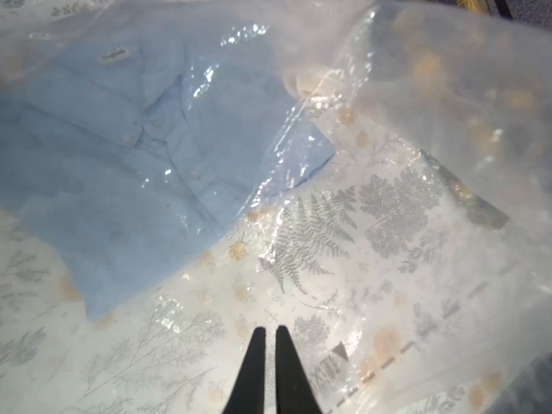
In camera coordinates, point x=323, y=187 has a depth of 29.6 cm.
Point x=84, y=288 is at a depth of 21.0 cm.
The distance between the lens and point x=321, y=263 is 28.4 cm.
